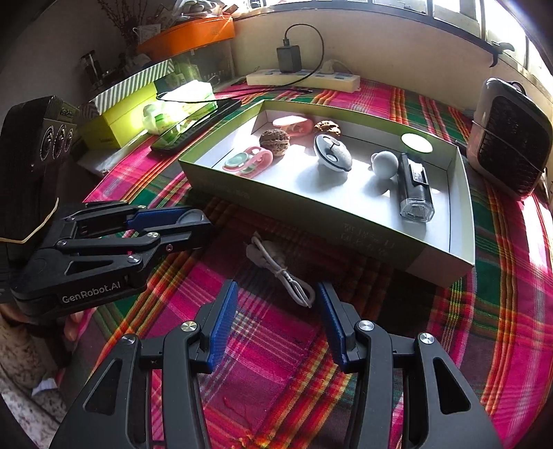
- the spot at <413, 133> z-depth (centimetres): 16.8
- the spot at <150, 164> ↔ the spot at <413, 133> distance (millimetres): 333
